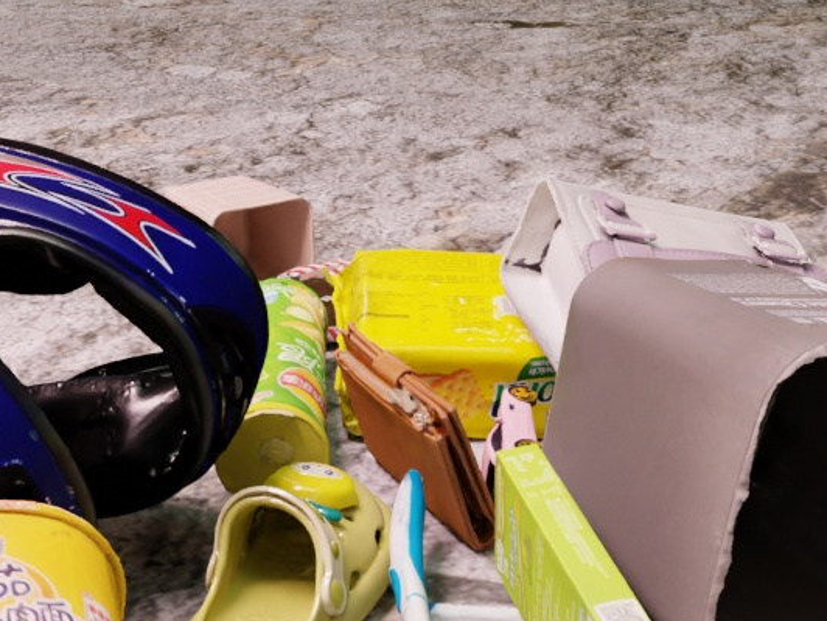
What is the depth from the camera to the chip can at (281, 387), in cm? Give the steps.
Edge pixels: (289, 276), (236, 491)
Real size across the view ≈ 14.8 cm
Size in pixels = √((289 − 236)² + (491 − 276)²) = 221 px
Focal length ≈ 1430 px
Depth = focal length × real size / size in pixels = 1430 × 14.8 / 221 = 95.8 cm
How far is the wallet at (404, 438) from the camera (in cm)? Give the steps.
Edge pixels: (341, 326), (490, 549)
Real size across the view ≈ 16.1 cm
Size in pixels = √((490 − 341)² + (549 − 326)²) = 268 px
Depth = focal length × real size / size in pixels = 1430 × 16.1 / 268 = 85.9 cm
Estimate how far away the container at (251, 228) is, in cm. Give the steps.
Edge pixels: (161, 190), (313, 259)
Real size across the view ≈ 13.7 cm
Size in pixels = √((313 − 161)² + (259 − 190)²) = 167 px
Depth = focal length × real size / size in pixels = 1430 × 13.7 / 167 = 117.3 cm
